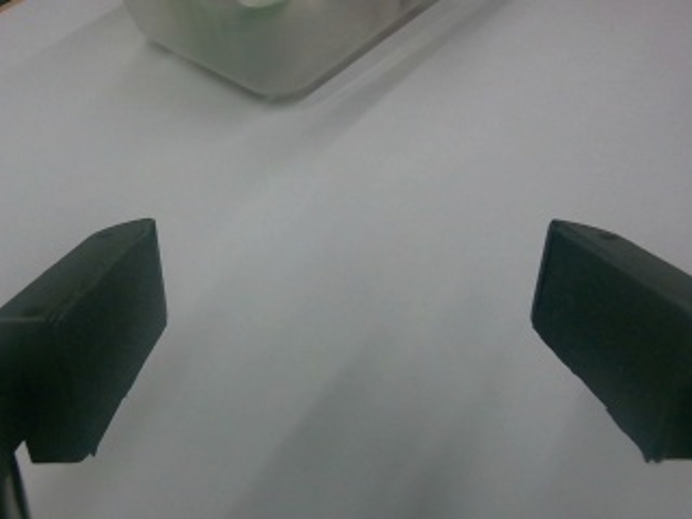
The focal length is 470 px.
Checking: how far is the spot at pixel (x=143, y=450) from my camera right now (centimeters)?

around 12.7cm

Which would the camera see as farther away: the spot at pixel (x=468, y=379) or the spot at pixel (x=587, y=117)?

the spot at pixel (x=587, y=117)

Could you estimate how far the spot at pixel (x=427, y=483) is from the camera (centimeters)?

around 11.9cm

